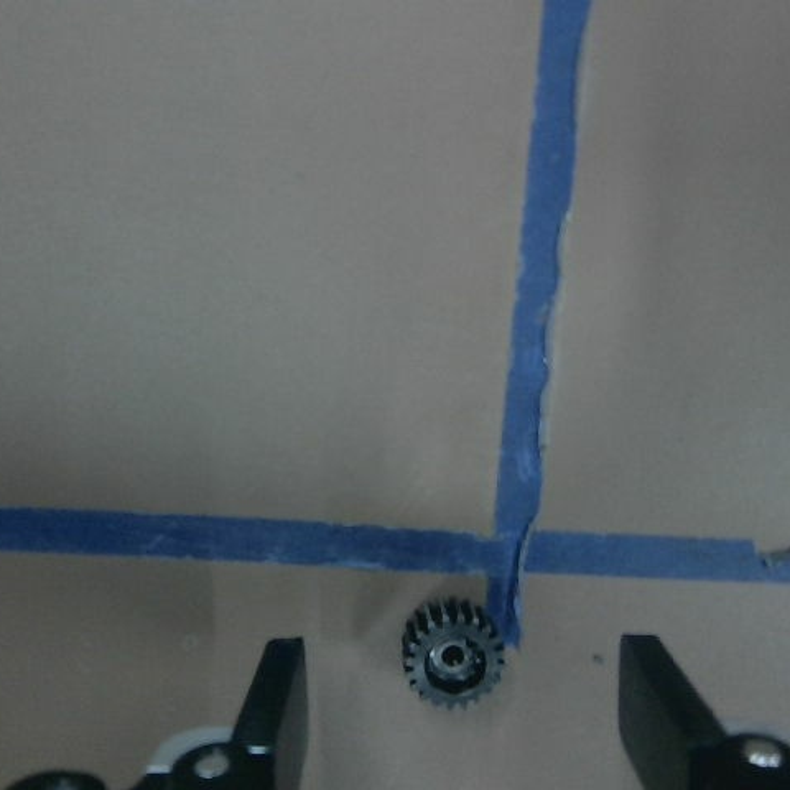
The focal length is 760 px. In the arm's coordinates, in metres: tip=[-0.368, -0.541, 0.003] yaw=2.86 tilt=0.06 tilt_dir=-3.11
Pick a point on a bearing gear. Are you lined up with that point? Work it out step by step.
Bearing gear: at (453, 642)
Where the gripper would land: (456, 656)
Gap right in the picture ≈ 0.000 m
Gap up in the picture ≈ 0.003 m
Picture right, in the arm's axes = (cos(yaw), sin(yaw)) = (cos(2.86), sin(2.86)) = (-0.961, 0.278)
Picture up, in the arm's axes = (-sin(yaw), cos(yaw)) = (-0.278, -0.961)
Move = gap right × picture right + gap up × picture up = 0.000 × (-0.961, 0.278) + 0.003 × (-0.278, -0.961) = (-0.001, -0.003) m
New position = tip + move = (-0.368, -0.541) + (-0.001, -0.003) = (-0.369, -0.544) m
Distance to move = √((-0.001)² + (-0.003)²) = 0.003 m
Lined up (within 0.02 m)? 0.003 < 0.02, so yes
